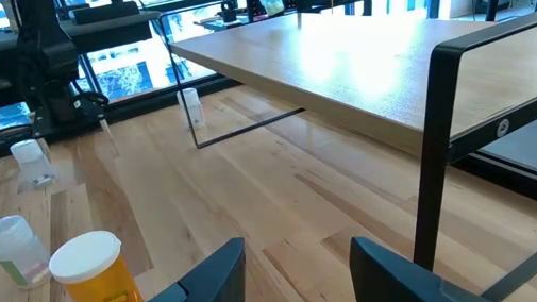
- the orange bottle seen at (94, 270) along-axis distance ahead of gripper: 93 millimeters.
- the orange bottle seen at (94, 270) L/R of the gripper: Left.
